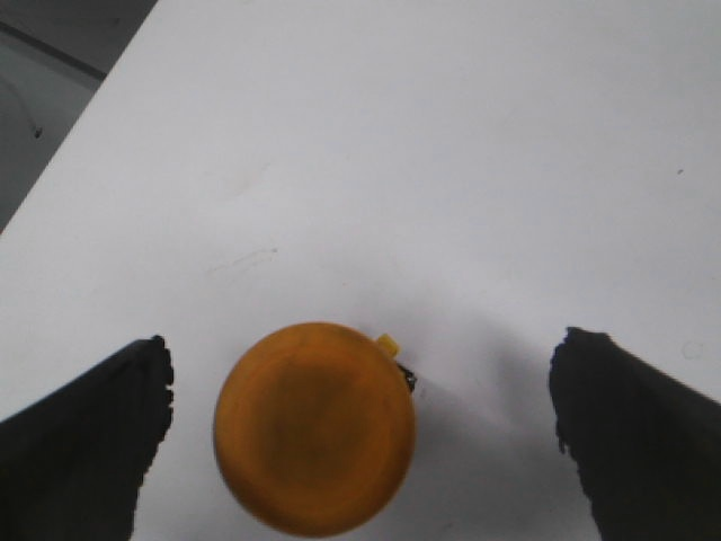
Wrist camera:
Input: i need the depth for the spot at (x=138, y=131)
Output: Looks like 20.3cm.
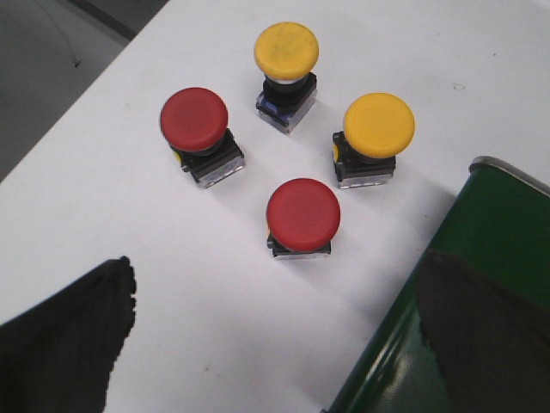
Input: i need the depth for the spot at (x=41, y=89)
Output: Looks like 119.8cm.
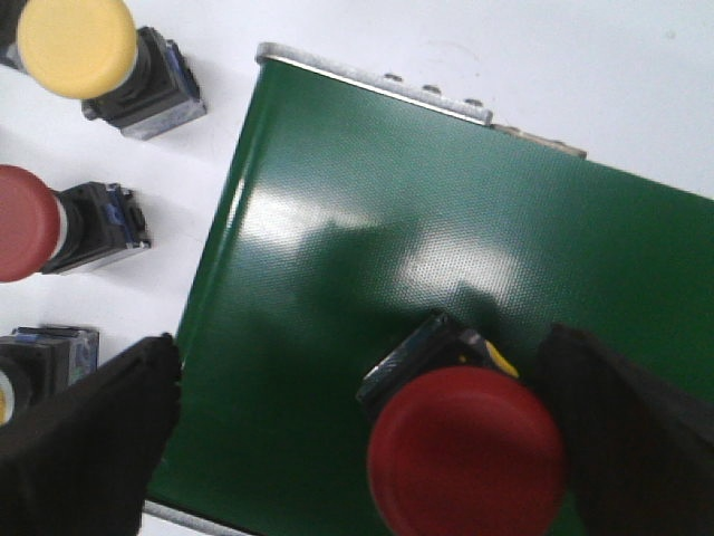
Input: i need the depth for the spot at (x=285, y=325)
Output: Looks like 18.0cm.
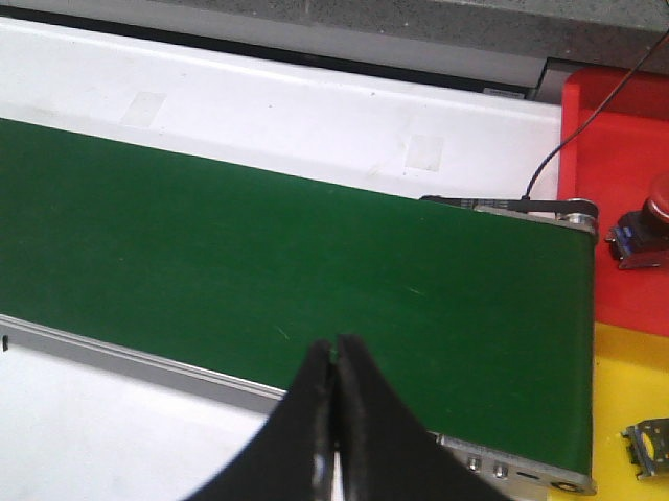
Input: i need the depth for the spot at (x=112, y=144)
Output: Looks like 38.9cm.
